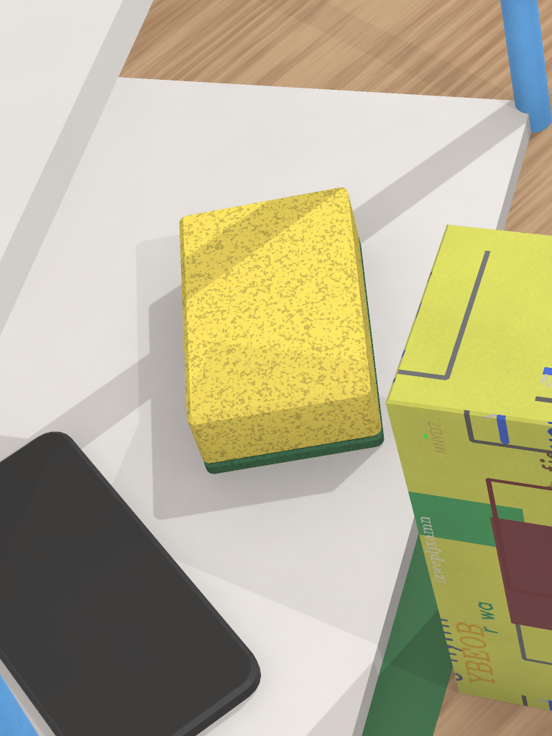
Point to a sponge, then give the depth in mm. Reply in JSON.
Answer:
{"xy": [277, 333], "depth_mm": 701}

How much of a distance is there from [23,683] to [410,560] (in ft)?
0.467

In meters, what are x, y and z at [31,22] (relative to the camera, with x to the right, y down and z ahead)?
(-0.051, -0.073, 0.404)

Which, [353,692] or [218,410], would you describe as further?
[218,410]

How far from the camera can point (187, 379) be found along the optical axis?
2.288ft

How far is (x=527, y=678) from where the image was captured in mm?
623

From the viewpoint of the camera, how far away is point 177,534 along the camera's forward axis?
697 mm

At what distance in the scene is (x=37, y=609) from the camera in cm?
67.9

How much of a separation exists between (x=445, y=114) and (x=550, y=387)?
310 mm

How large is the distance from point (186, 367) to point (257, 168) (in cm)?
13.5

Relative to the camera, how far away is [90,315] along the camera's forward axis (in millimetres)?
772

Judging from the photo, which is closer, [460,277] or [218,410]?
[460,277]

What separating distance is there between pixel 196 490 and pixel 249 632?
0.066 meters

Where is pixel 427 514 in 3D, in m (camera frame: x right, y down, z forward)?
(0.044, 0.043, 0.560)

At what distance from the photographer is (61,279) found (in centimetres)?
78.7

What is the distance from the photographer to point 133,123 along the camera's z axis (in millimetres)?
836

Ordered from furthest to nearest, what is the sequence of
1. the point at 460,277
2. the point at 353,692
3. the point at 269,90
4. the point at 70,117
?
the point at 269,90 → the point at 353,692 → the point at 460,277 → the point at 70,117

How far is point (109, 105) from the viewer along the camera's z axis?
0.847 m
